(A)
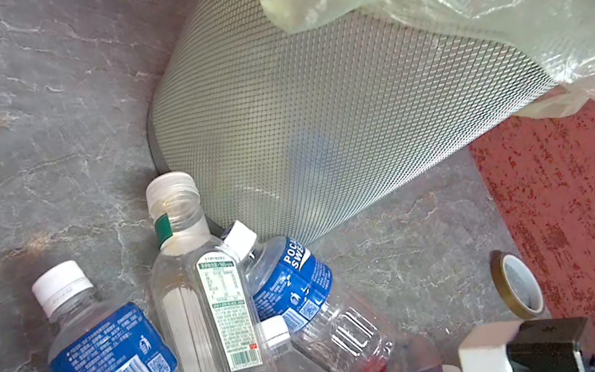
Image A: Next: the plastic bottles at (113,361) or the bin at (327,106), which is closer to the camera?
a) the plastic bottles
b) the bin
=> a
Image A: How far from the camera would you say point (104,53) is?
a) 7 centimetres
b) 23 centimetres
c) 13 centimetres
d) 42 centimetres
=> d
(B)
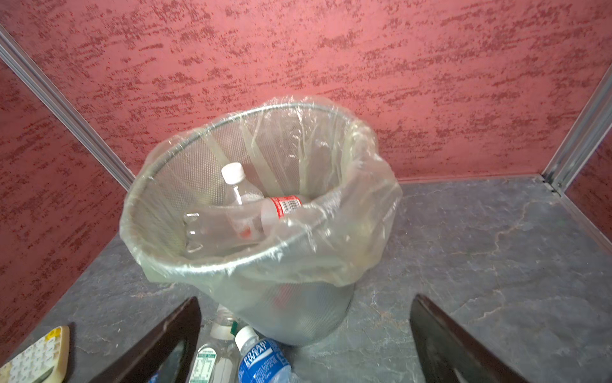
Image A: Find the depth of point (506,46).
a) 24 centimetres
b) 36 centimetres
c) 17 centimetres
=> a
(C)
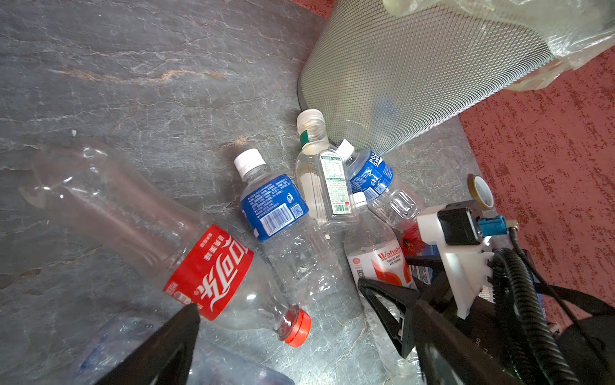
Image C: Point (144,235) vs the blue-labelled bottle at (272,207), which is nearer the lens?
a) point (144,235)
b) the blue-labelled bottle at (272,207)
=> a
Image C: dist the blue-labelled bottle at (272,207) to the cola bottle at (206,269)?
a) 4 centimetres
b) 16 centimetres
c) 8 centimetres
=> c
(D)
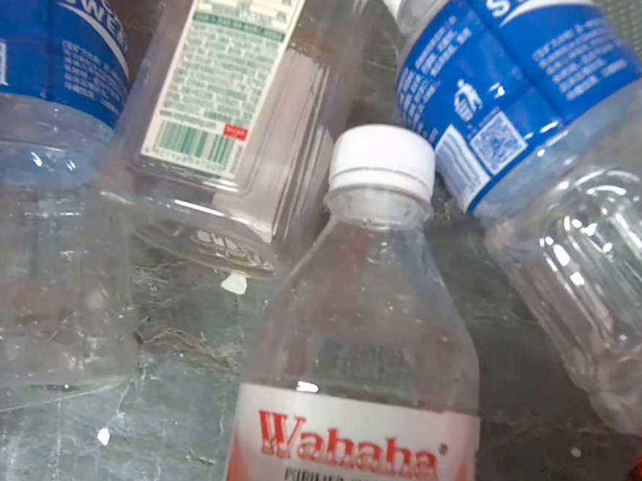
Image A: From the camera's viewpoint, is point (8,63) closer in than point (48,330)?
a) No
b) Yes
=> a
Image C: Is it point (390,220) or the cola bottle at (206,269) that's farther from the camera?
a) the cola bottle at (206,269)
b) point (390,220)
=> b
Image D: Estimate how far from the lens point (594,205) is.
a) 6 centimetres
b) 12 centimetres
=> b
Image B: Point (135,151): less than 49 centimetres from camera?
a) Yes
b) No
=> b
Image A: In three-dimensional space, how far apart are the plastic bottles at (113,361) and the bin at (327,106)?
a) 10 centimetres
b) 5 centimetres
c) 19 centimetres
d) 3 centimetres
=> c
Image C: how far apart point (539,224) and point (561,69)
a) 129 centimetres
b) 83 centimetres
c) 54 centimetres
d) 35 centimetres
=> c
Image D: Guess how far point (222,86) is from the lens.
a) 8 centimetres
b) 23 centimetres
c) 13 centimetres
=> c
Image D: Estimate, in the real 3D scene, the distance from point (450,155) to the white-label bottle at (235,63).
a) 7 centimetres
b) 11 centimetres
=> a
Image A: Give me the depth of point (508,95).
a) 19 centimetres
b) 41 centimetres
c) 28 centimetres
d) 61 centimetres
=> c
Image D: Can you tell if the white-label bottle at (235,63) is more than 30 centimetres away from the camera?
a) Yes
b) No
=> b
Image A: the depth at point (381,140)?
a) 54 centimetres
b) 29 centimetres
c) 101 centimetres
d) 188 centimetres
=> b
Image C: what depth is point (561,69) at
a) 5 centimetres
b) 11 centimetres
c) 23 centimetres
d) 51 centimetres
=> c
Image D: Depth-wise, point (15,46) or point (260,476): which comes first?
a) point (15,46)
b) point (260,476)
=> b
